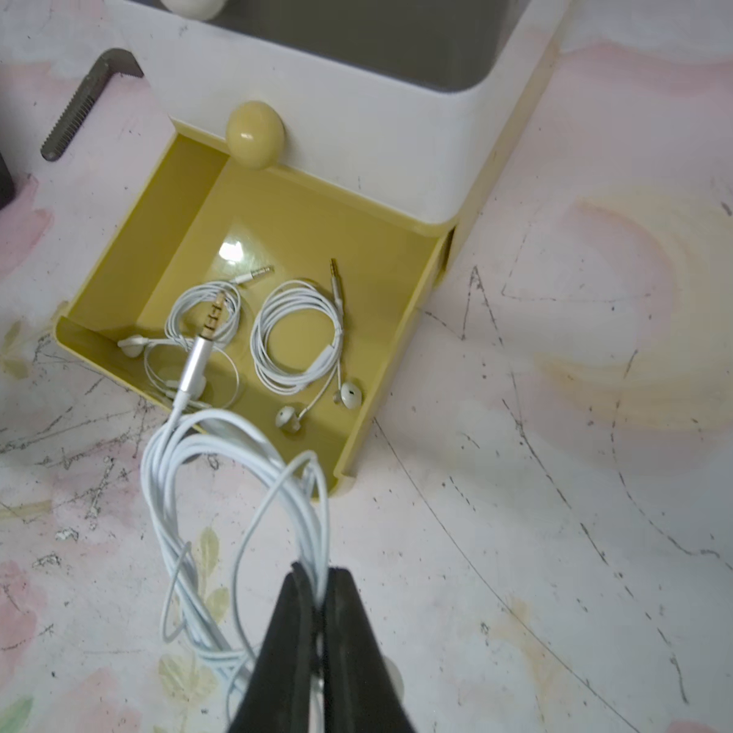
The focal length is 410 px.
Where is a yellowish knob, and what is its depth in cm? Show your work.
Location: (255, 135)
Opposite edges: (226, 135), (284, 135)
Span in the image = 284 - 226 = 58 px
Actual span: about 2.8 cm
Distance from the camera = focal length * actual span / span in the image = 410 * 2.8 / 58 = 19.8 cm
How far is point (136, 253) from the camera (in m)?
0.285
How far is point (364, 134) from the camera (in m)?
0.178
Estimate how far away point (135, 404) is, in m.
0.296
